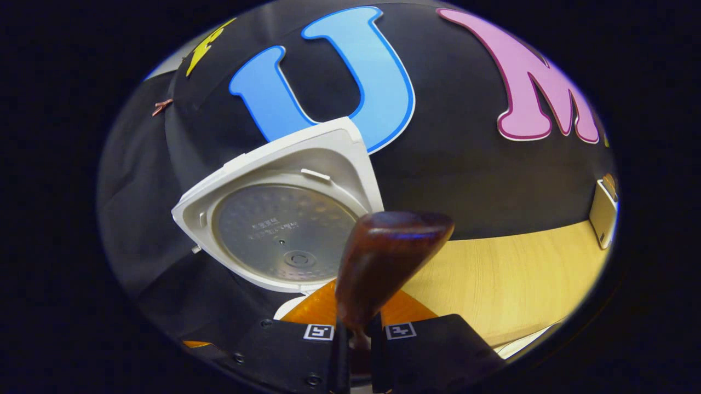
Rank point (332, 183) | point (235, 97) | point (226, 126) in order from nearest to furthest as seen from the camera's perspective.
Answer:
point (332, 183) < point (235, 97) < point (226, 126)

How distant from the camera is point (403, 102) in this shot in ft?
0.648

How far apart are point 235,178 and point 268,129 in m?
0.223

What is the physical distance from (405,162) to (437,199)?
0.377ft

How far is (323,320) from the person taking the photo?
75 millimetres

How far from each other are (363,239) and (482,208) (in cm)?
36.9

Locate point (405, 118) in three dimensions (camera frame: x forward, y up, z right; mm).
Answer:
(216, 135, 77)

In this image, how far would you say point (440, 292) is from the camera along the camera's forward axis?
31.6 centimetres

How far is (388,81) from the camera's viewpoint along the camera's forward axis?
180 mm

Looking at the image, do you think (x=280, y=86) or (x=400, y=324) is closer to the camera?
(x=400, y=324)

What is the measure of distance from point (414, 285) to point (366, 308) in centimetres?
37.4

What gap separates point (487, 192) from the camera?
0.268 m

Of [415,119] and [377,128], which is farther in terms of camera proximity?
[377,128]

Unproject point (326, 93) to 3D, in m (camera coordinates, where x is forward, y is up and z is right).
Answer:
(0.212, 0.183, -0.037)

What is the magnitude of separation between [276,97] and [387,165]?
236 millimetres

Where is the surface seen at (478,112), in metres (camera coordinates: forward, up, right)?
(0.170, 0.146, 0.182)

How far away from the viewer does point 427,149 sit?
245mm

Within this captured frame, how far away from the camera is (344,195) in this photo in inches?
6.04

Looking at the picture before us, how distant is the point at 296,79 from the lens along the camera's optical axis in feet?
0.652

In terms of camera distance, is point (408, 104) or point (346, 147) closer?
point (346, 147)

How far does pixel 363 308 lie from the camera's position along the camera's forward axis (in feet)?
0.228

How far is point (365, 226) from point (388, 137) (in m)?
0.225

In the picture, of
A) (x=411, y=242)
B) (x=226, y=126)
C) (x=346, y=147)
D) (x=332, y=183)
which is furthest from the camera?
(x=226, y=126)
